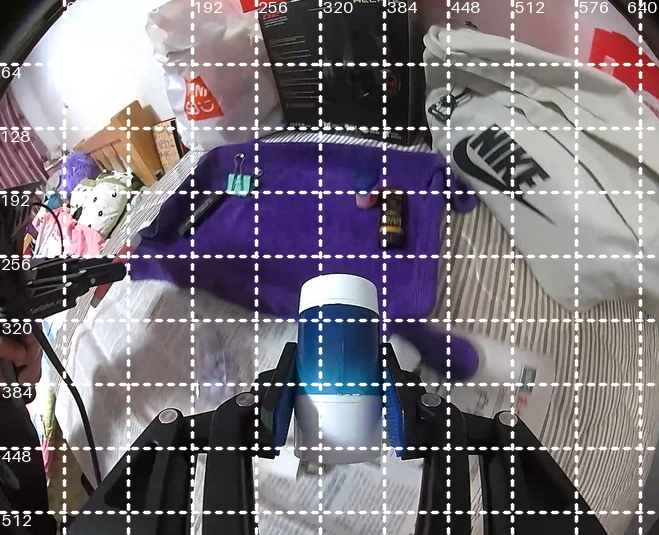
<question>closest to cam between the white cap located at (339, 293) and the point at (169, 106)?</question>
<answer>the white cap located at (339, 293)</answer>
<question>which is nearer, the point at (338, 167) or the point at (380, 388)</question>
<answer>the point at (380, 388)</answer>
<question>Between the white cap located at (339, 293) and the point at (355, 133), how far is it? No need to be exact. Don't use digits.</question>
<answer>thirty-four centimetres</answer>
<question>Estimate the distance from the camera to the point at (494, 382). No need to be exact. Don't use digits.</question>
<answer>fifteen centimetres</answer>
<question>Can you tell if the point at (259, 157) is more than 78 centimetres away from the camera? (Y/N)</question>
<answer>N</answer>
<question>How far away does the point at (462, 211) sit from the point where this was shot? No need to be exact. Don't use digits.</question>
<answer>twenty-six centimetres</answer>
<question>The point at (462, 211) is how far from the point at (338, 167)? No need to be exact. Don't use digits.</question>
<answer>sixteen centimetres</answer>
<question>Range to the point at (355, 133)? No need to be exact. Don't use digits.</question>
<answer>thirty-six centimetres</answer>
